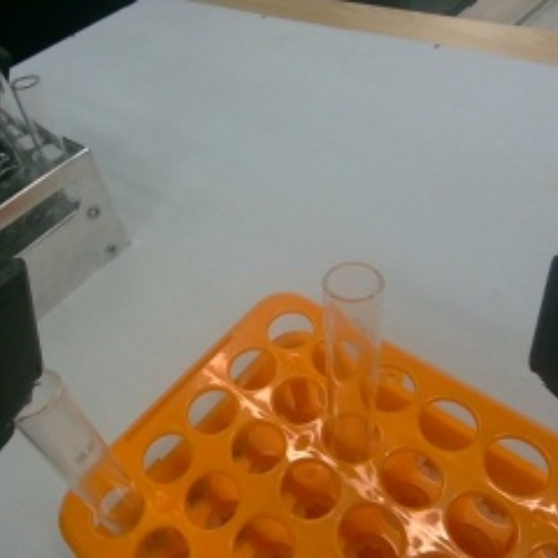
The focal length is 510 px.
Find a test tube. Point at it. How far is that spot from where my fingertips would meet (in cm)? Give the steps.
Where the fingertips would meet: pixel (287, 317), depth ≈ 11.2 cm
Test tube: pixel (52, 421), depth ≈ 11.8 cm
Forward = object depth - fingertip depth = 11.8 - 11.2 = 0.6 cm
Right of the fingertips ≈ -5.5 cm
Down from the fingertips ≈ 2.5 cm
Total distance = √(forward² + right² + down²) = √(0.6² + (-5.5)² + 2.5²) = 6.1 cm
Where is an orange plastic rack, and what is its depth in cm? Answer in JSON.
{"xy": [473, 487], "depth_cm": 15.0}
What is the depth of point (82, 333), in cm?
28.3
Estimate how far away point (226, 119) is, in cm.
41.0
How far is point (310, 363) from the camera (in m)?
0.189
